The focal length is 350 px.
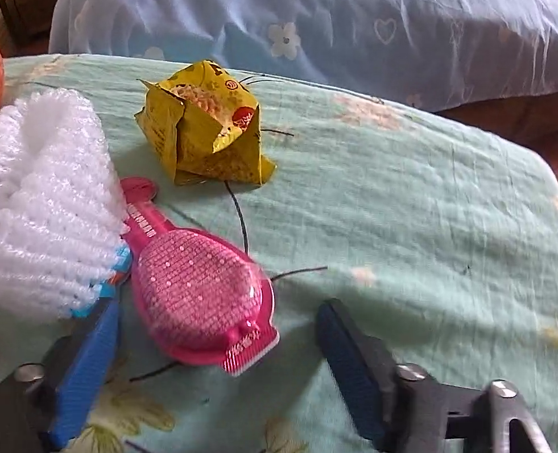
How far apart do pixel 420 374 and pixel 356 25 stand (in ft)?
1.303

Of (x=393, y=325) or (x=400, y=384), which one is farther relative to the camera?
(x=393, y=325)

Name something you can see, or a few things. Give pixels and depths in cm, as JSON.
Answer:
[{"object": "pink pack", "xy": [203, 299], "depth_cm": 11.0}]

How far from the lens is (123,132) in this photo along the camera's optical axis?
0.181 metres

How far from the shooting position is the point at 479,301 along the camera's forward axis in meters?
0.127

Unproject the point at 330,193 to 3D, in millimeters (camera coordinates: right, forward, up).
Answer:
(23, 158, 15)

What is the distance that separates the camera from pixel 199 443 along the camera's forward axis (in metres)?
0.094

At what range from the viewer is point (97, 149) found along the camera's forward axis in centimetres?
9.5

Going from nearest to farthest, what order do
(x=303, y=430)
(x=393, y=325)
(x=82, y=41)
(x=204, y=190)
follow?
(x=303, y=430) < (x=393, y=325) < (x=204, y=190) < (x=82, y=41)

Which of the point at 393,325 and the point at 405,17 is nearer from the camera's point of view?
the point at 393,325

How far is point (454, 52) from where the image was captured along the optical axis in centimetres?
45.0

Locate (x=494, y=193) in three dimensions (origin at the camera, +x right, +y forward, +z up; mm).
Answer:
(118, 165, 16)

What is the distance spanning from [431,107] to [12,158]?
0.564m

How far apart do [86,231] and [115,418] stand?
0.064 m

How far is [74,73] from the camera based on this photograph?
0.742 feet

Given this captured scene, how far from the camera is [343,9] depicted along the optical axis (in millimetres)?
345

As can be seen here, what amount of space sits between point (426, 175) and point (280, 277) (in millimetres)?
95

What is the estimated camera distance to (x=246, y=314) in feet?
0.357
